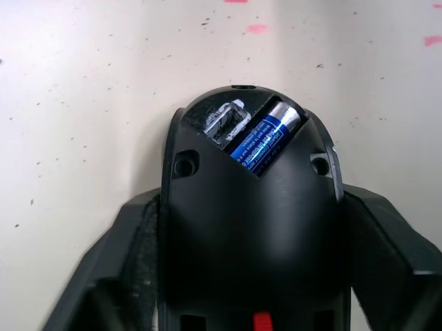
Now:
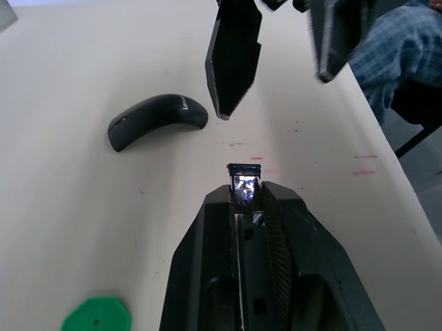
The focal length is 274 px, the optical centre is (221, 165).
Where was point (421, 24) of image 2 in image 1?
out of view
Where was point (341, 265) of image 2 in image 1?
on the gripper
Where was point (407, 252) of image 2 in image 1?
out of view
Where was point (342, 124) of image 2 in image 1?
out of view
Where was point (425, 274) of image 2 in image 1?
out of view
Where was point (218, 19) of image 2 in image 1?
out of view
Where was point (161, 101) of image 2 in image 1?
out of view
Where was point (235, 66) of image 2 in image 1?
out of view
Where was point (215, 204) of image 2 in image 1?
on the gripper
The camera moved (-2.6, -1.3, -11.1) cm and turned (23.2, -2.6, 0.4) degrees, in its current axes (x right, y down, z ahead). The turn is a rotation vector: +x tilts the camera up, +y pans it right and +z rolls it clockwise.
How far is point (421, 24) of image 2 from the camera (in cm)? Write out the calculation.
Match in image 1: out of view, so can't triangulate
Depth by eye ≈ 66.9 cm
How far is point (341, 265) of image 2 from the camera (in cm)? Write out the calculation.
Match in image 1: it moves with the camera, so can't triangulate
Depth by eye ≈ 6.2 cm
